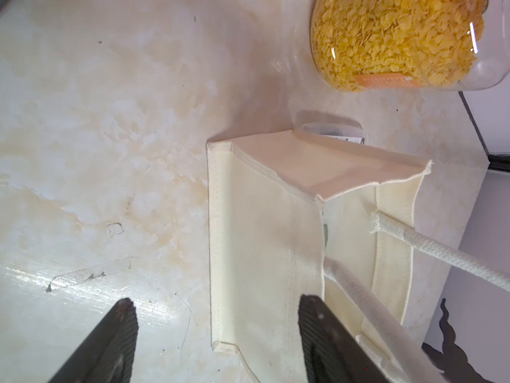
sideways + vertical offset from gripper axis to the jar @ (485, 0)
right by 21.0 cm, up by 9.3 cm
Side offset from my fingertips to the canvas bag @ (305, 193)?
right by 5.9 cm
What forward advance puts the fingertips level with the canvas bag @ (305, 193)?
9.0 cm
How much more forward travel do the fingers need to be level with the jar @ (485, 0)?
18.2 cm
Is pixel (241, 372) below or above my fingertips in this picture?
below
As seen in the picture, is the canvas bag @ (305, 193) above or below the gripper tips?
above
